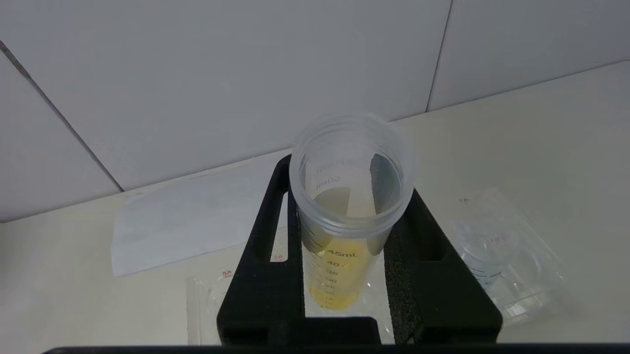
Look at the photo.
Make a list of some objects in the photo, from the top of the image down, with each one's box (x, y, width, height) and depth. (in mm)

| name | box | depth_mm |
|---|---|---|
| white paper sheet | [111, 155, 170, 121] | 333 |
| clear plastic bag | [451, 189, 115, 138] | 271 |
| clear plastic bag | [186, 228, 208, 117] | 281 |

